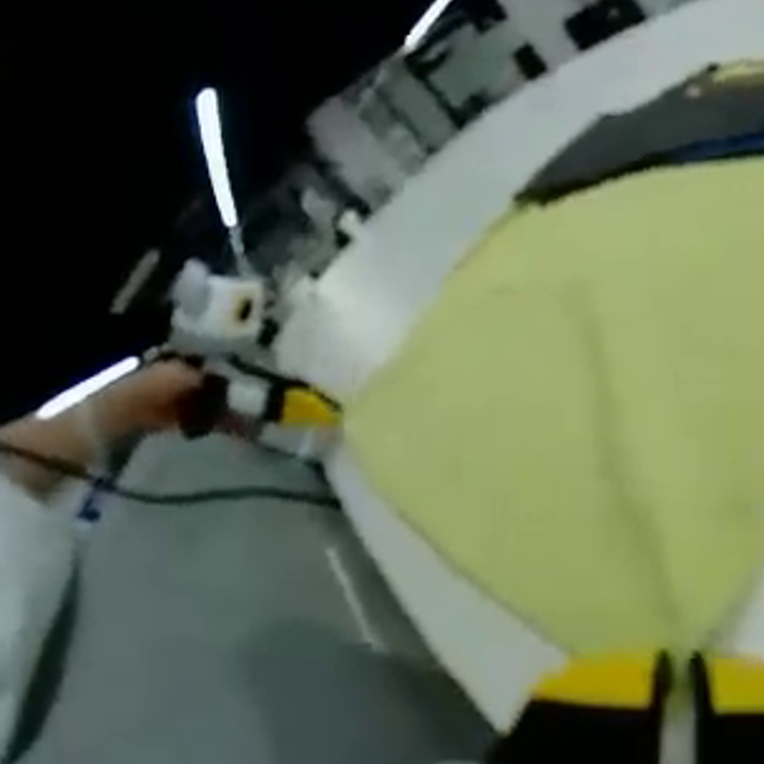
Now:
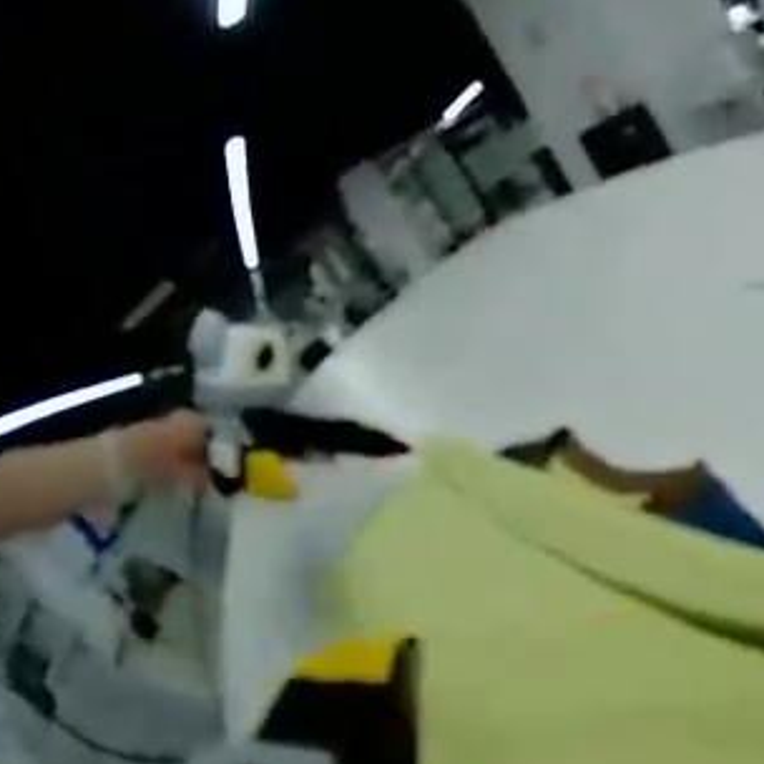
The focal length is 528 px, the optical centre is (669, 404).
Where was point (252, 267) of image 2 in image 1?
[231, 225]
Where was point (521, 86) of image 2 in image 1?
out of view
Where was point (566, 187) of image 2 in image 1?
[550, 78]
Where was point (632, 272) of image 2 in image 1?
[686, 53]
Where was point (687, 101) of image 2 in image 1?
out of view
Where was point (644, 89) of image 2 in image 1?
out of view
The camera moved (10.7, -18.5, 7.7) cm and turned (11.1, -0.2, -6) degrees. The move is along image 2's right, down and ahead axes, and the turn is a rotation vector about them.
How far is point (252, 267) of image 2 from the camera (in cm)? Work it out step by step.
Match in image 1: (231, 225)
Lens distortion: too large to triangulate
Depth by eye ~ 399.8 cm
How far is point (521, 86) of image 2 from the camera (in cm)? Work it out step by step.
Match in image 1: out of view, so can't triangulate
Depth by eye ~ 275.3 cm
